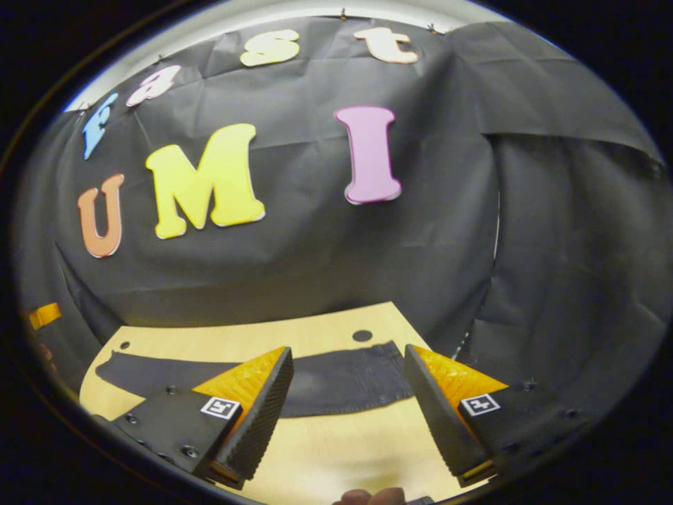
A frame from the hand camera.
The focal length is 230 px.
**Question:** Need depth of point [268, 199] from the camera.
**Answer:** Approximately 55.1 centimeters.

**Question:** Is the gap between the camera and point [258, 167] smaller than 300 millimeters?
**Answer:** No.

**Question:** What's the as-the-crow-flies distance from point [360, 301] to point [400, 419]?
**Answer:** Approximately 44.0 centimeters.

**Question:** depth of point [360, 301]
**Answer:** Approximately 69.2 centimeters.

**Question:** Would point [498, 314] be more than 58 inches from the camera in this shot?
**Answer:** No.

